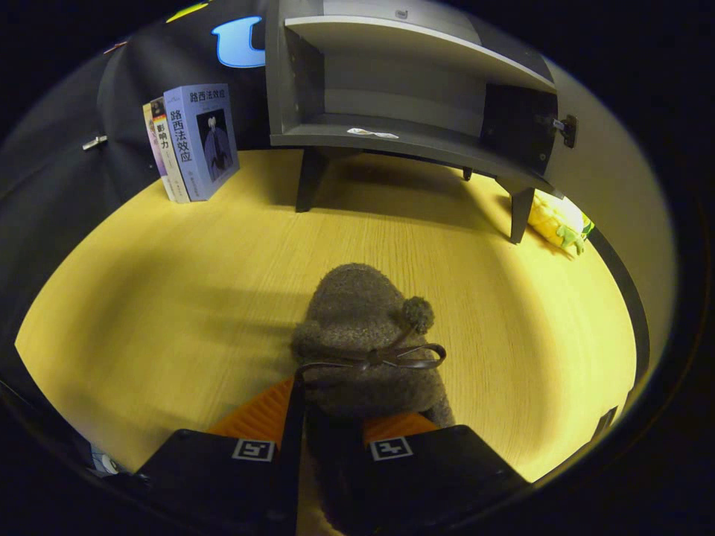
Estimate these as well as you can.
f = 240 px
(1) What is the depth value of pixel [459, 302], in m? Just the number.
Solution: 0.227
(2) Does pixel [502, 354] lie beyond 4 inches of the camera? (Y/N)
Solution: Y
